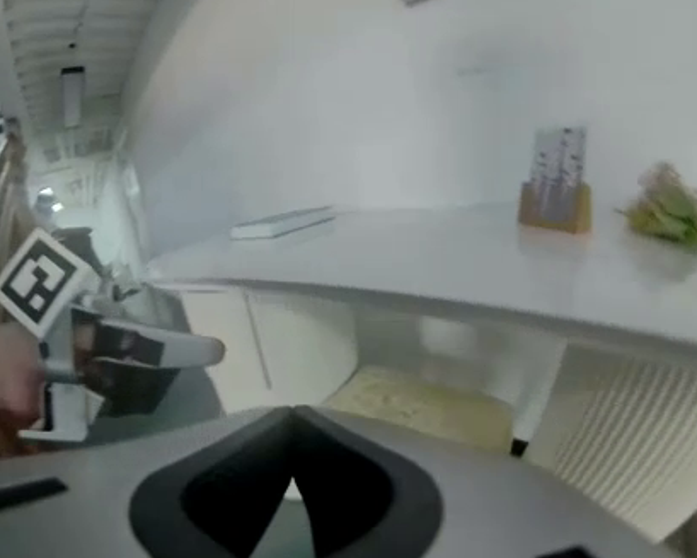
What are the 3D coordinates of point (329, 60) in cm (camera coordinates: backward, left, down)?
(-64.6, 2.5, -66.1)

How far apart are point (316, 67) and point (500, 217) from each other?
2.311 ft

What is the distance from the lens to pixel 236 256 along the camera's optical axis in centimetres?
39.6

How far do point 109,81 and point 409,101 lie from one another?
10.554 ft

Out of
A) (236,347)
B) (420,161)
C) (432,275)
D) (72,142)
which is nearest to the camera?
(432,275)

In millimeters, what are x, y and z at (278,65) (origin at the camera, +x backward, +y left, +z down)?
(-742, 213, -770)

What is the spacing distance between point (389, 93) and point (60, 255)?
0.76 meters

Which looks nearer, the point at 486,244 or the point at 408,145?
the point at 486,244

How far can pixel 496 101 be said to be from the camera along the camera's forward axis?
48.7 cm

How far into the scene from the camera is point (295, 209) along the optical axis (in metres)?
0.93

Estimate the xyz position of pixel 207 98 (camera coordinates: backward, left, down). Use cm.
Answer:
(-101.6, 67.8, -94.1)

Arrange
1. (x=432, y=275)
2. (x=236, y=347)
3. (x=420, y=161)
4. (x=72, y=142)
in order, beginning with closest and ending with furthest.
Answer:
1. (x=432, y=275)
2. (x=236, y=347)
3. (x=420, y=161)
4. (x=72, y=142)

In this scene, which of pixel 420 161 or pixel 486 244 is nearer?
pixel 486 244

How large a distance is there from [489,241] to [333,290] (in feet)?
0.68

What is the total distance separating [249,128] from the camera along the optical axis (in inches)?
36.49

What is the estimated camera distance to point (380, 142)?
2.200 ft

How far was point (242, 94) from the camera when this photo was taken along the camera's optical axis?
0.88 meters

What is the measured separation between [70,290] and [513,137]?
75.1cm

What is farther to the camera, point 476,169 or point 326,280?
point 476,169

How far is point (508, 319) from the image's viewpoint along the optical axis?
0.14 m

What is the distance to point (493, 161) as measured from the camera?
0.54m

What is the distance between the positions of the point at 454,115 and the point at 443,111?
27mm

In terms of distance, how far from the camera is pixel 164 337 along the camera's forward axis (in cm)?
15.1
